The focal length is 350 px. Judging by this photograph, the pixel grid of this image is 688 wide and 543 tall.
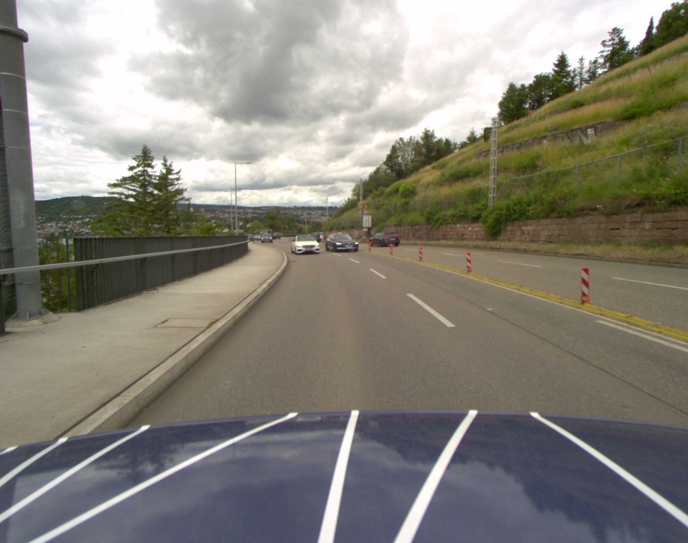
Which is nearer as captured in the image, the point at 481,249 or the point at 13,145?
the point at 13,145

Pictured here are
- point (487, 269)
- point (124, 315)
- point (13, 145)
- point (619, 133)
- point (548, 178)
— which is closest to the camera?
point (13, 145)

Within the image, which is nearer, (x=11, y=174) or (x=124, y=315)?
(x=11, y=174)

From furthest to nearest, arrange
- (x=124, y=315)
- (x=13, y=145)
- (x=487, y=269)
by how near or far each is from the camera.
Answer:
1. (x=487, y=269)
2. (x=124, y=315)
3. (x=13, y=145)

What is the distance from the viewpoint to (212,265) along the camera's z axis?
1372 centimetres

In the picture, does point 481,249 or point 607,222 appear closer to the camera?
point 607,222

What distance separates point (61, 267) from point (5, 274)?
0.73 metres

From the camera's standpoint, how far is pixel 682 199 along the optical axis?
11.0 meters

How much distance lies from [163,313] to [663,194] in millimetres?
15984

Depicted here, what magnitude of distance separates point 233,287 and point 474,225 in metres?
19.7

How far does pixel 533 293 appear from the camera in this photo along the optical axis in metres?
8.36

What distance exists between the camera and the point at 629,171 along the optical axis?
15.4 meters

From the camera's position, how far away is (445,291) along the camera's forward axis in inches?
367

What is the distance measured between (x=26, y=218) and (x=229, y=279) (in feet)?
22.1

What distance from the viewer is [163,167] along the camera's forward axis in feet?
116

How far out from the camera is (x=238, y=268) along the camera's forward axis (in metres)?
15.3

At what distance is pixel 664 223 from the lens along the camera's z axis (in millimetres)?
11634

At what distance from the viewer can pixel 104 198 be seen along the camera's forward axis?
26413 millimetres

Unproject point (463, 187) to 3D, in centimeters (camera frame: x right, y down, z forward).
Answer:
(1136, -803, 3197)

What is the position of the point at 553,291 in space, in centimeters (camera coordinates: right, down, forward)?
(533, 48, 871)

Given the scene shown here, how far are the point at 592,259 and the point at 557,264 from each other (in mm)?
1544

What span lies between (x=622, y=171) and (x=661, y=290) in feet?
31.4

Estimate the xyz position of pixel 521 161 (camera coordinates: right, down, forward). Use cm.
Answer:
(1496, -920, 2787)
